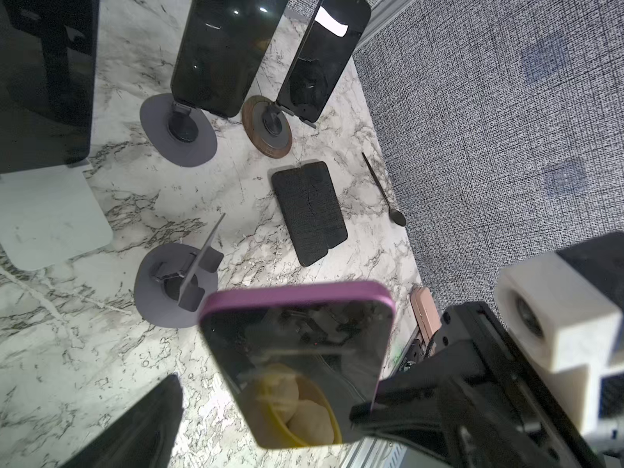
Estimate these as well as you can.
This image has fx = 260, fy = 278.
The grey stand at (161, 296) is fixed. To meet it, should the phone stand at (263, 117) go farther from the camera or closer to the camera? Reply with one of those two words.
closer
In this image, would the dark phone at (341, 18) be right or left of the grey stand at (161, 296)?
right
Quick one: is the phone stand at (263, 117) right or left of the gripper in the frame?
left
Does 700mm of forward motion overshoot the dark phone, in terms of where the gripper's fingertips end up? Yes or no?
yes
